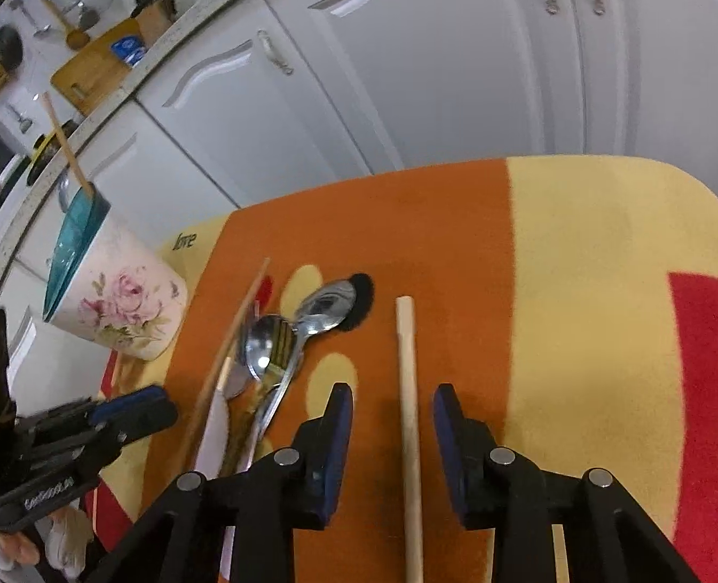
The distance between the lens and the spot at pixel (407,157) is 63 cm.
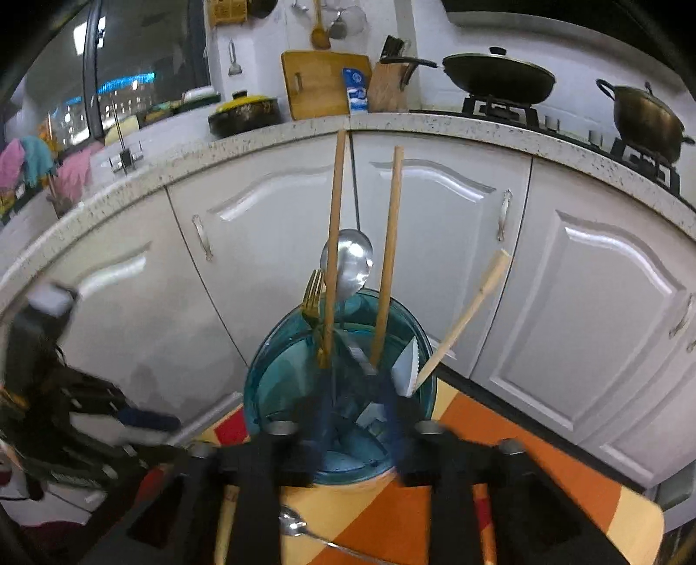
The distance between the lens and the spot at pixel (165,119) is 60 cm.
